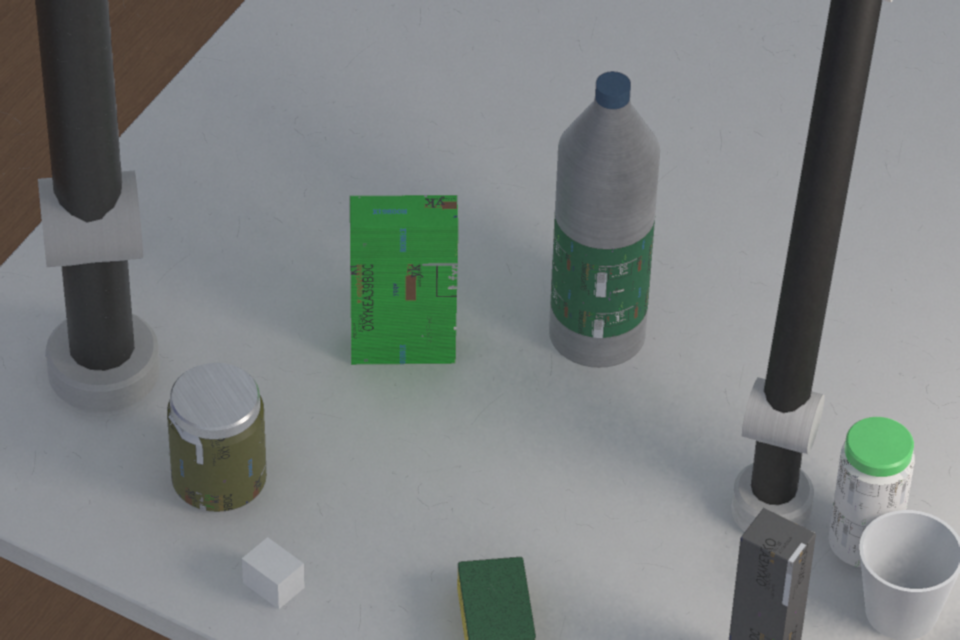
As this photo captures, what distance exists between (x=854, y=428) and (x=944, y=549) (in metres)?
0.128

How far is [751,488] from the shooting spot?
310.7 centimetres

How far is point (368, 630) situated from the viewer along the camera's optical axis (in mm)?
3041

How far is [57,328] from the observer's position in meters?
3.217

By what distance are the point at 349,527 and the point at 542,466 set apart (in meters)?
0.182

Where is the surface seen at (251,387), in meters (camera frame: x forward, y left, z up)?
(3.072, 0.194, -0.057)

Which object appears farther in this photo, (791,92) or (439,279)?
(791,92)

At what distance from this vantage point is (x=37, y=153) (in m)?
4.669

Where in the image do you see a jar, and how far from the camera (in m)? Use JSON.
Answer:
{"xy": [216, 437], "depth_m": 3.049}

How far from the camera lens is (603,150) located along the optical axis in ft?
10.047

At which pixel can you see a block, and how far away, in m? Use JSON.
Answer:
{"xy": [273, 573], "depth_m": 3.038}

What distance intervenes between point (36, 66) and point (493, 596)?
76.31 inches

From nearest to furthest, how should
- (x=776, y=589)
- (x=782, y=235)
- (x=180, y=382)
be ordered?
(x=776, y=589), (x=180, y=382), (x=782, y=235)

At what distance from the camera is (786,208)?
338.3cm

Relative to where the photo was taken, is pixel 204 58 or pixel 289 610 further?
pixel 204 58

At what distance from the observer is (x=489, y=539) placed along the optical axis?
310.9cm

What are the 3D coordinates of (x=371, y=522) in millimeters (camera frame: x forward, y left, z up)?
(3119, 94, -175)

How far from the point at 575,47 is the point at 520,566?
676mm

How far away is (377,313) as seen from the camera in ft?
10.468
